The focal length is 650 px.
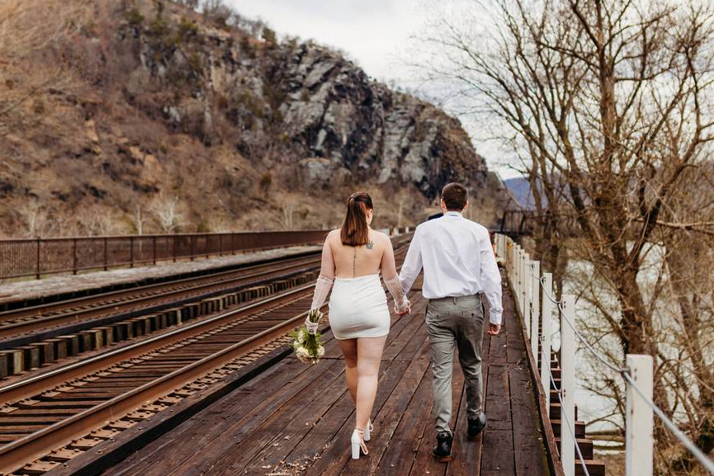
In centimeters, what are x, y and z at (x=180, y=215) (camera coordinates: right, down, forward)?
(-1633, -206, 5973)

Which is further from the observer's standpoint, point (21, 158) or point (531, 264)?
point (21, 158)

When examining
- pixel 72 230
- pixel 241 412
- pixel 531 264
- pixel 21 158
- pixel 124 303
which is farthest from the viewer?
pixel 21 158

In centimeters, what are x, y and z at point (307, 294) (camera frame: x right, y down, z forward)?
(-149, 169, 1944)

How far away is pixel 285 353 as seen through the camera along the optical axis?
932 cm

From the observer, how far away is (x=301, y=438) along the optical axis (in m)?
5.61

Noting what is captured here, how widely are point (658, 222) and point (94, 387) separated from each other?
13703mm

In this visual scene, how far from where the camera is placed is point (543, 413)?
232 inches

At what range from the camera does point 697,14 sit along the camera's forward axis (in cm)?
1651

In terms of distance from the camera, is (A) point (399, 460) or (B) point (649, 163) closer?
(A) point (399, 460)

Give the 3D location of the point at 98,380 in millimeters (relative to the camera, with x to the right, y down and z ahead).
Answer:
(-3618, 2000, 9055)

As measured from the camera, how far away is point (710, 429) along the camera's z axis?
1708cm

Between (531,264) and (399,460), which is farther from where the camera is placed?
(531,264)

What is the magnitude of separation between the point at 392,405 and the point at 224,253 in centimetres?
2712

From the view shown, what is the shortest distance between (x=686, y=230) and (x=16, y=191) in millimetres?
59059

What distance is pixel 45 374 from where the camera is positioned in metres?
8.87

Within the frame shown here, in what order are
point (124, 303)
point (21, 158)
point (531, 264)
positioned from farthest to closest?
point (21, 158) > point (124, 303) > point (531, 264)

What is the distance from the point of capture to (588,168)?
1805 centimetres

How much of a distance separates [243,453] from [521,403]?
298cm

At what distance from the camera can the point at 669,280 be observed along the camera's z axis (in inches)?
656

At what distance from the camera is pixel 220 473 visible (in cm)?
481

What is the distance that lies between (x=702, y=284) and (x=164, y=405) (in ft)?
52.4

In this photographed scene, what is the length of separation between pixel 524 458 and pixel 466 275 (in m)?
1.53
